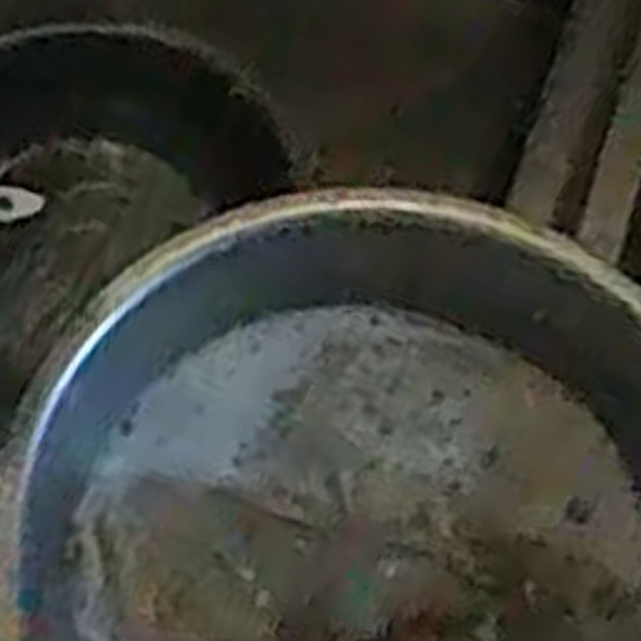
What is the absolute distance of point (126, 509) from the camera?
29.83 inches

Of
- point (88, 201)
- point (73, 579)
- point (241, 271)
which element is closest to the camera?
point (73, 579)

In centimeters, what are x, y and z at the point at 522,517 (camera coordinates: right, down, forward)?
(9.7, 9.5, 77.3)

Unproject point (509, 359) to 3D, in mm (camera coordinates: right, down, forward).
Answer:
(94, 19, 801)

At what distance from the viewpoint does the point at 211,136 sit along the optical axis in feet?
3.450

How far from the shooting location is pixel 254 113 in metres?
1.045

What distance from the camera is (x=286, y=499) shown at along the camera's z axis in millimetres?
772

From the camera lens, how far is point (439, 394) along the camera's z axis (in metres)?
0.793

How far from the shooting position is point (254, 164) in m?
1.059

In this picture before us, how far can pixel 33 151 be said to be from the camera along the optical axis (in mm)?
1034

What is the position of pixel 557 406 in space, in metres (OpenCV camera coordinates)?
(0.116, 0.043, 0.793)

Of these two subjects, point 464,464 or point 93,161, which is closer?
point 464,464

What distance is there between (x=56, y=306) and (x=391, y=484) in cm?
32.4

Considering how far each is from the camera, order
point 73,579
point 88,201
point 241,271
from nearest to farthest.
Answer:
point 73,579
point 241,271
point 88,201

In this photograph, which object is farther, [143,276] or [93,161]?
[93,161]

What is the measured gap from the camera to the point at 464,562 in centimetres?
76.7

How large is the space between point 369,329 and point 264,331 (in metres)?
0.053

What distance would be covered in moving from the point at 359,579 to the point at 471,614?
5.6 cm

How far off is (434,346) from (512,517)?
9.3 centimetres

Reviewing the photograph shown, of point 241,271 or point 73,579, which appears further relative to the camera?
point 241,271

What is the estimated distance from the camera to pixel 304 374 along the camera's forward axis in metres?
0.793

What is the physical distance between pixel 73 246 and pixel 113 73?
4.57 inches

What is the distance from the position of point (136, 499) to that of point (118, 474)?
15mm
